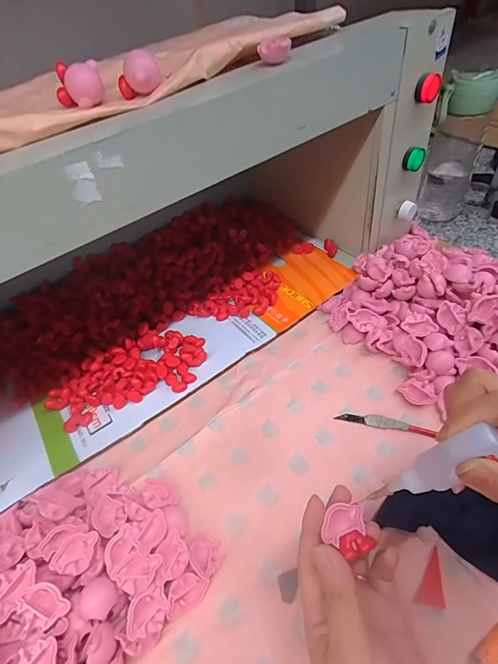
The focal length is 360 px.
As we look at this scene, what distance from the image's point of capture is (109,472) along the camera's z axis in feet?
1.179

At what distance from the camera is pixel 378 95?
363 mm

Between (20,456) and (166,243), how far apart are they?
1.160 ft

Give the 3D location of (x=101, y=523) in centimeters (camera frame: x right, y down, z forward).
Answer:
(-12.8, 16.6, 31.2)

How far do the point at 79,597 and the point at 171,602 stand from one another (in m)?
0.069

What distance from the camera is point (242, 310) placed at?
1.568ft

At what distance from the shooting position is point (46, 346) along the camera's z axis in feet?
1.554

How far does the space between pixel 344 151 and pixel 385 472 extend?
14.80 inches

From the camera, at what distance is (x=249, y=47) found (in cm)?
31.2

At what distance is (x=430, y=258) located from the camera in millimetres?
439

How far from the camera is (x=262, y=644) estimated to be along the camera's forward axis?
0.268 metres

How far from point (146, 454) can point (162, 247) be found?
1.089ft

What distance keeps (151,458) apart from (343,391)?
0.724 feet

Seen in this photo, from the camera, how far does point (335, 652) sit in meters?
0.203

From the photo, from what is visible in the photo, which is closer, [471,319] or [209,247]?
[471,319]

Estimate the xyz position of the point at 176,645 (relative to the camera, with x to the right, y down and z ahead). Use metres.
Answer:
(-0.055, 0.238, 0.273)

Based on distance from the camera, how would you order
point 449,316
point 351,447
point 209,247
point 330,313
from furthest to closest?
1. point 209,247
2. point 330,313
3. point 449,316
4. point 351,447

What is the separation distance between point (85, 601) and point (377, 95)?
515 mm

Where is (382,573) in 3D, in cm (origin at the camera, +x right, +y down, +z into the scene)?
(9.2, 16.7, 24.9)

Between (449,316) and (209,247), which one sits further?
(209,247)

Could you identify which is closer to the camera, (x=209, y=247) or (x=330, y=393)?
(x=330, y=393)

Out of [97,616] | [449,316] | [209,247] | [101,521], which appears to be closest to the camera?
[97,616]

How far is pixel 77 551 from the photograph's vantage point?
288 mm
